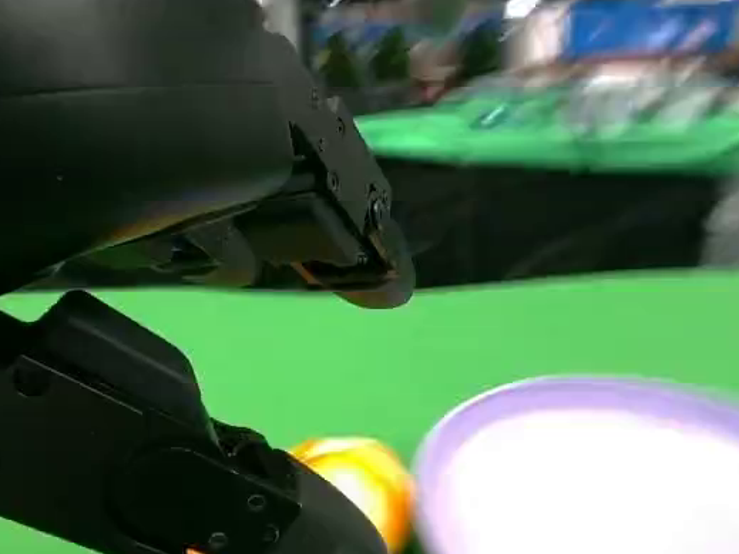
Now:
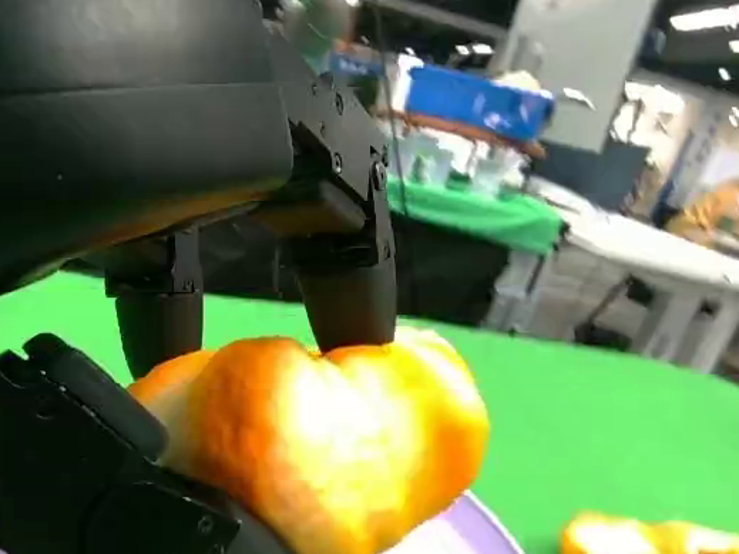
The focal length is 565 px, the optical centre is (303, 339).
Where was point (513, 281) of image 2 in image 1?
[726, 211]
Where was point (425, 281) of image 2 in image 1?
[624, 231]
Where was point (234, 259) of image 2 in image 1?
[422, 251]
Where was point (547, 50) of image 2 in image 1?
out of view
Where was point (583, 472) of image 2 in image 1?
out of view
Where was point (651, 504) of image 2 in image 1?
out of view
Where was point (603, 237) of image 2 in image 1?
out of view
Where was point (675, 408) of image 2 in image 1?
out of view
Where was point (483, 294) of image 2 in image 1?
[696, 231]
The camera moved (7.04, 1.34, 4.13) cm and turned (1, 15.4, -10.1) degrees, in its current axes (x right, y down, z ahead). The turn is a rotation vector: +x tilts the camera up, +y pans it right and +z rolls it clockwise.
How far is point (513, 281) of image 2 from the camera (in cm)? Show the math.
Same point in image 1: (726, 211)
Lens distortion: too large to triangulate
Estimated depth ≈ 91.9 cm
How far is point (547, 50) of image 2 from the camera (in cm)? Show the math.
Same point in image 1: out of view, so can't triangulate
Estimated depth ≈ 124.5 cm
